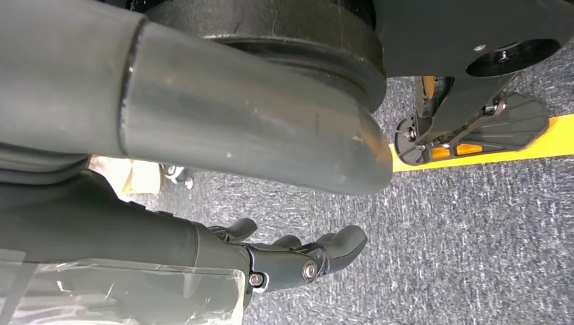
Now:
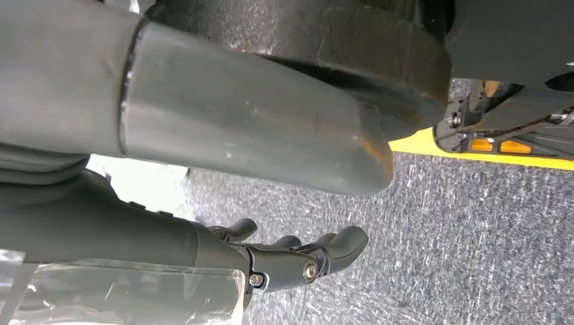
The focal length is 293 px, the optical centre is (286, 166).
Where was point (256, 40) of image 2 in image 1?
[222, 26]
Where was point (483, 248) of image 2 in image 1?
[468, 249]
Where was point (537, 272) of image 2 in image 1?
[521, 260]
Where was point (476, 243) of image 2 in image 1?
[461, 245]
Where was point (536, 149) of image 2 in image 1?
[486, 146]
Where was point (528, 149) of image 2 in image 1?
[480, 148]
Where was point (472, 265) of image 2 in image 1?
[462, 267]
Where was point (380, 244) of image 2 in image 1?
[372, 268]
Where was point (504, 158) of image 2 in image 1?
[463, 160]
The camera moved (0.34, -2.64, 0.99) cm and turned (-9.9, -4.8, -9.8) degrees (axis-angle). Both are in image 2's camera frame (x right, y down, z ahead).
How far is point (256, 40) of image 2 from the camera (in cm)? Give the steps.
In image 1: (222, 26)
Lens distortion: small
With the camera's turn undone = (222, 26) rotated by (9.9, 4.8, 9.8) degrees = (273, -48)
Disparity in y = -48 − 40 = -88 px
Pixels from centre = -48 − 166 = -214 px
Depth = (focal length × move down − pixels from centre × move ahead) / disparity = (293 × (-2.64) − (-214) × 0.99) / (-88) = (-773.52 − (-211.86)) / (-88) = -561.66 / (-88) = 6.4 cm
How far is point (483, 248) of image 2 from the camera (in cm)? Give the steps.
In image 1: (468, 249)
Lens distortion: small
With the camera's turn undone = (468, 249) rotated by (9.9, 4.8, 9.8) degrees = (482, 231)
Disparity in y = 231 − 248 = -17 px
Pixels from centre = 231 − 166 = 65 px
Depth = (focal length × move down − pixels from centre × move ahead) / disparity = (293 × (-2.64) − 65 × 0.99) / (-17) = (-773.52 − 64.35) / (-17) = -837.87 / (-17) = 49.3 cm
